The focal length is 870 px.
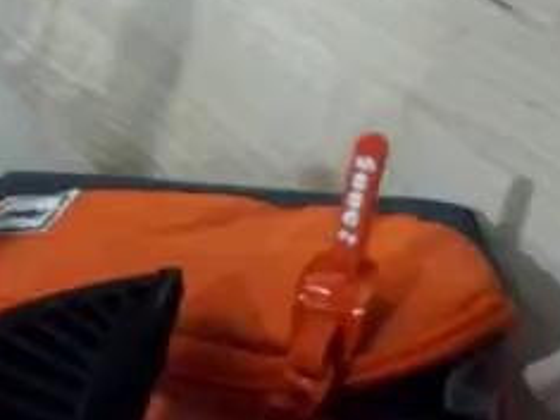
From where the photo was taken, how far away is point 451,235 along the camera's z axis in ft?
0.79

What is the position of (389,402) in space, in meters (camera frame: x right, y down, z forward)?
(0.028, 0.049, 0.221)

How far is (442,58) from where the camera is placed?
28.8 cm

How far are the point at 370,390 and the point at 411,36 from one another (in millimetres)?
132

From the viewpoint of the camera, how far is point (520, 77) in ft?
0.90

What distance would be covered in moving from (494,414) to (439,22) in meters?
0.13

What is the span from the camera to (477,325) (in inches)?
8.56

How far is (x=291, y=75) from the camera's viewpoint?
1.044 ft

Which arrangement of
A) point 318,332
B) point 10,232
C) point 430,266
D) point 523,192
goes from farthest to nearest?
point 10,232, point 523,192, point 430,266, point 318,332

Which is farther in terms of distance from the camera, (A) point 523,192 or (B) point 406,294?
(A) point 523,192

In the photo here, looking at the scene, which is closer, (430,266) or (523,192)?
(430,266)

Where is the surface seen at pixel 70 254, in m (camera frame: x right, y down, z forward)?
(-0.064, 0.014, 0.276)

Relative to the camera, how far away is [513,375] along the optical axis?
0.27 m

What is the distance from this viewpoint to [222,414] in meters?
0.22

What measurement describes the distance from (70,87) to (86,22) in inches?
1.09

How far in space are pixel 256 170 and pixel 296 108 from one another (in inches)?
1.08

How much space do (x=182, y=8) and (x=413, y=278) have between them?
0.17m

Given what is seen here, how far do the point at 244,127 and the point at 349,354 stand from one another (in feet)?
0.46

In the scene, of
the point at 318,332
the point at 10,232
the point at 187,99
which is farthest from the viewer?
the point at 187,99

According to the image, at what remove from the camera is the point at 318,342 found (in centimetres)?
20.5

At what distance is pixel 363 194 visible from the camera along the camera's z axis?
0.21m

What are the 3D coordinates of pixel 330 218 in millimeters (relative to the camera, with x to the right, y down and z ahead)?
(15, 2, 253)
